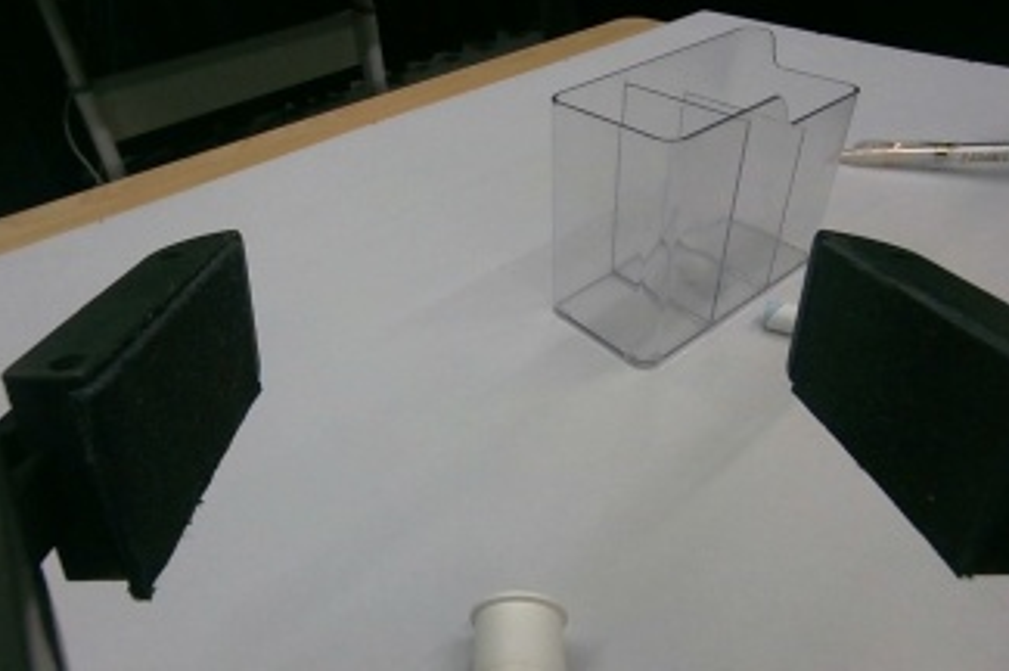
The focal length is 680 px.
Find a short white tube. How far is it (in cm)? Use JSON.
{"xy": [520, 629], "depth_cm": 17.4}
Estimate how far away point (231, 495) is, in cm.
24.5
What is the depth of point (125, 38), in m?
1.854
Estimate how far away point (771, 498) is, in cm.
22.8
